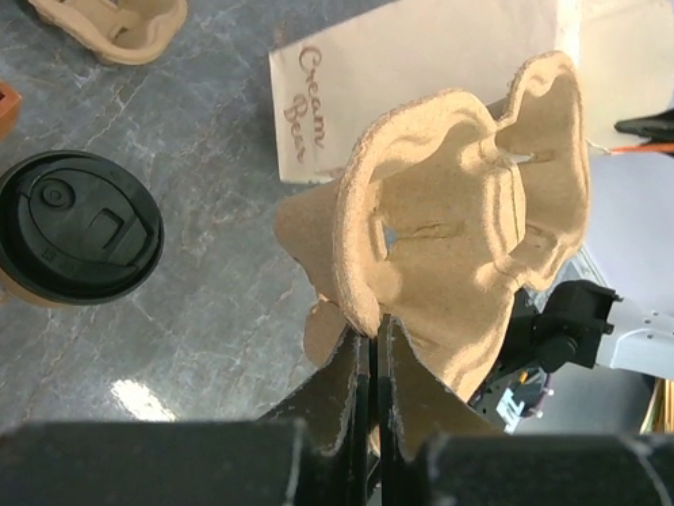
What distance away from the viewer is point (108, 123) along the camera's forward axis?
43.1 centimetres

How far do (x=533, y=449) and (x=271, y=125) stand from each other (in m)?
0.518

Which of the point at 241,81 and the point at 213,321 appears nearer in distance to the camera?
the point at 213,321

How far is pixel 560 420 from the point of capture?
2.263 feet

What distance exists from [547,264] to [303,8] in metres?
0.478

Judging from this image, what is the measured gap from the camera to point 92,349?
38.2 centimetres

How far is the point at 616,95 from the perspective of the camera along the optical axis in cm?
37.4

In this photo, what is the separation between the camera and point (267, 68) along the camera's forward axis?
541 mm

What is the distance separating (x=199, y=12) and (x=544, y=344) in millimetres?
477

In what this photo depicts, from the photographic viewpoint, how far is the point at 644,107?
37.3 cm

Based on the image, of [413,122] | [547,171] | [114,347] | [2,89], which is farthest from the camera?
[114,347]

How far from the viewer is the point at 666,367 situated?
19.31 inches

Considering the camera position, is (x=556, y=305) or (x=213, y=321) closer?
(x=213, y=321)

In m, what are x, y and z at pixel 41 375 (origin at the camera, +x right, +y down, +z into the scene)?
(-0.193, 0.080, 0.360)

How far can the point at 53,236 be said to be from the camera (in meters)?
0.285

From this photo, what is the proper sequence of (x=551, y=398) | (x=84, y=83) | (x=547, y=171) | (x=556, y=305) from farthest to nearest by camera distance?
(x=551, y=398) > (x=556, y=305) > (x=84, y=83) > (x=547, y=171)

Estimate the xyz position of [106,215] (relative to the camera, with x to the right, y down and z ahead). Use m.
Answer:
(-0.129, -0.021, 0.308)

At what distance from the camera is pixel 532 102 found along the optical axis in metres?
0.227

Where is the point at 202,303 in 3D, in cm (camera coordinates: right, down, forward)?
(-10.8, 4.1, 43.9)

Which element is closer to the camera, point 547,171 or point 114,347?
point 547,171

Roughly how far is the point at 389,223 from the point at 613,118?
27.6cm

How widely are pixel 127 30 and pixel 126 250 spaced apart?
0.769 ft

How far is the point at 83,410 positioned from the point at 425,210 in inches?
11.60
